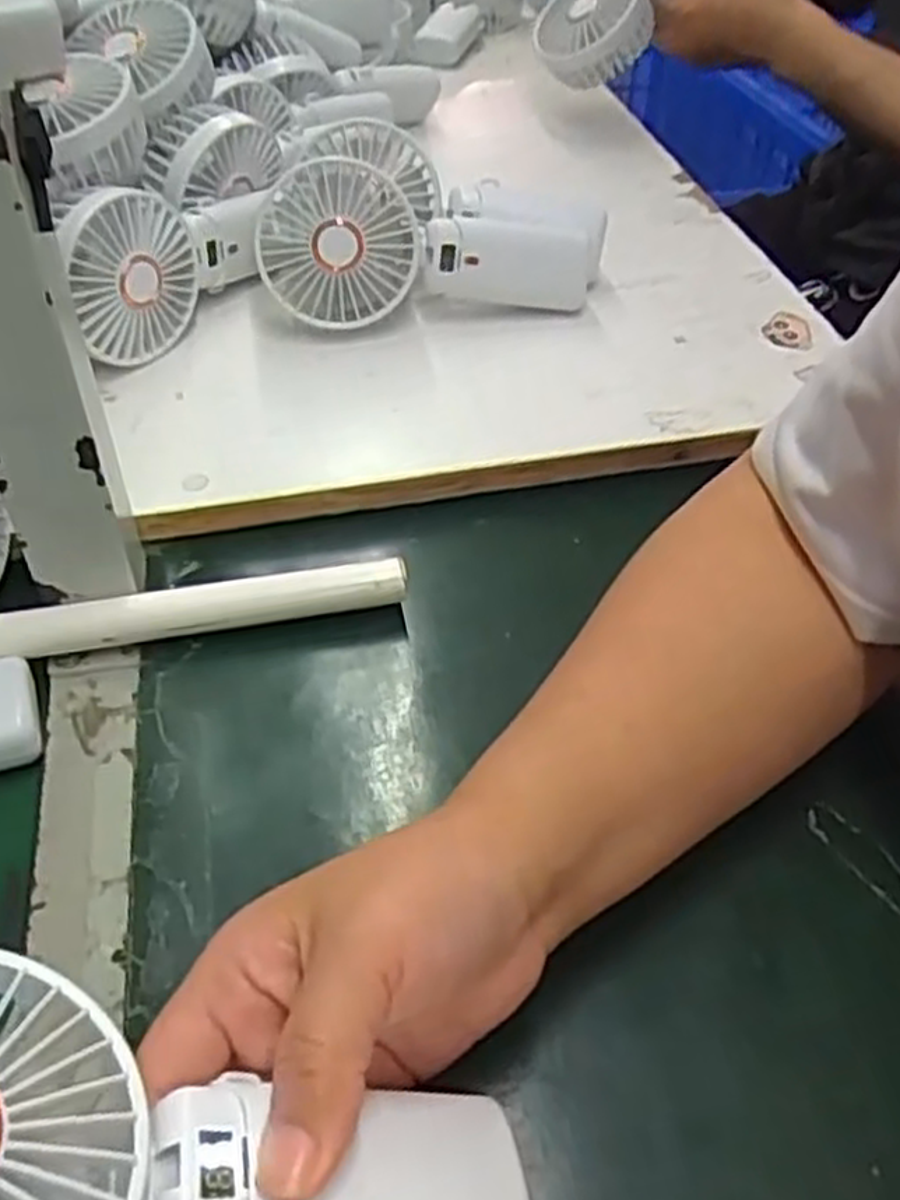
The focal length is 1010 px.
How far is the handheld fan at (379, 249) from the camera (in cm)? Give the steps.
Opposite edges: (259, 211), (582, 309)
Real span ≈ 18.9 cm
Apparent span = √((582 - 259)² + (309 - 211)²) = 338 px
Distance from the camera = focal length × real span / apparent span = 1010 × 18.9 / 338 = 56.5 cm
